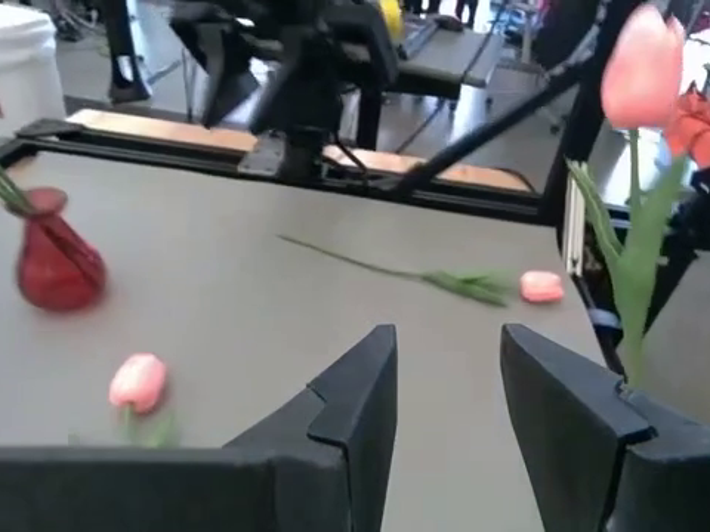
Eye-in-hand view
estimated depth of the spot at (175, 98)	124.8 inches
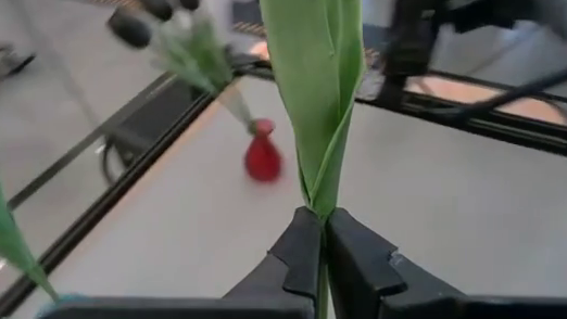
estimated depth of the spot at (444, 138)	26.9 inches
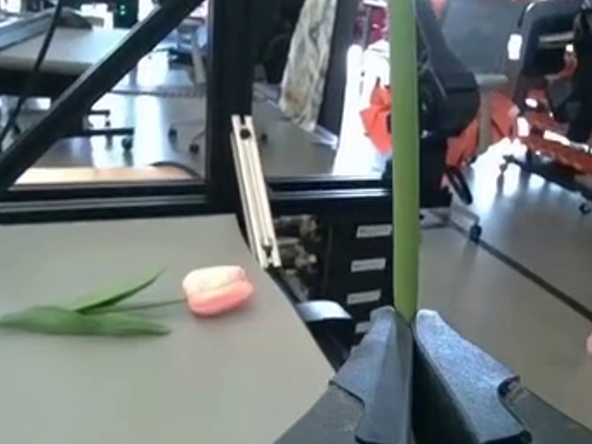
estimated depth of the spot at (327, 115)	149.8 inches
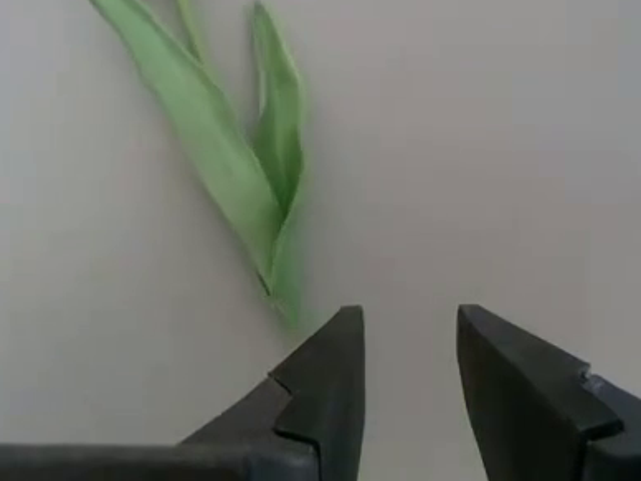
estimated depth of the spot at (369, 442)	7.5 inches
